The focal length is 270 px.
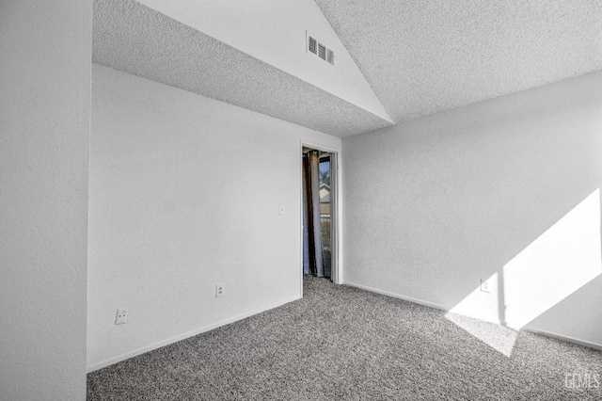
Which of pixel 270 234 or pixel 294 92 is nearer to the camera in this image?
pixel 294 92

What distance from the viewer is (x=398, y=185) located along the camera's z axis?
320 centimetres

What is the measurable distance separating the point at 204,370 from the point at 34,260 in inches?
50.0

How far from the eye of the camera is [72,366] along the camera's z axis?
97 cm

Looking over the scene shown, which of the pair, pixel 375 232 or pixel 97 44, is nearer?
pixel 97 44

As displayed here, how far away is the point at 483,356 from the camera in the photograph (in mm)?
1907

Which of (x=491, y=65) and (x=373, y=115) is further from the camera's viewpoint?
(x=373, y=115)

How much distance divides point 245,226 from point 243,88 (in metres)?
1.26

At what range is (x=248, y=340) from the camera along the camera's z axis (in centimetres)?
216

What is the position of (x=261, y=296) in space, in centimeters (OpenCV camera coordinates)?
(-42, 100, 278)

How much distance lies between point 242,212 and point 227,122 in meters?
0.86

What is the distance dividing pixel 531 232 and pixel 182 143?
3.06 meters

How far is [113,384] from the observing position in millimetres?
1614

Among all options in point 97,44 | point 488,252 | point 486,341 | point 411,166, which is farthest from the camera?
point 411,166

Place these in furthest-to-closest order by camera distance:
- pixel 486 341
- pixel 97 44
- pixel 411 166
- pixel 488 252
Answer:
pixel 411 166
pixel 488 252
pixel 486 341
pixel 97 44

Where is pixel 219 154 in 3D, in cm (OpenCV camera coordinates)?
(-75, -42, 246)

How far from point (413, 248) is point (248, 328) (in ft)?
6.47

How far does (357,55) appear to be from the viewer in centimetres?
242

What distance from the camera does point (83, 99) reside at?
1014mm

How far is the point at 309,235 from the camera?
4.50 m

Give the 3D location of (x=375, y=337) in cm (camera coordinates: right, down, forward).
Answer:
(61, 112, 219)

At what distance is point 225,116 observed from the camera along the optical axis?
8.23ft

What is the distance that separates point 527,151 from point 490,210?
587 mm
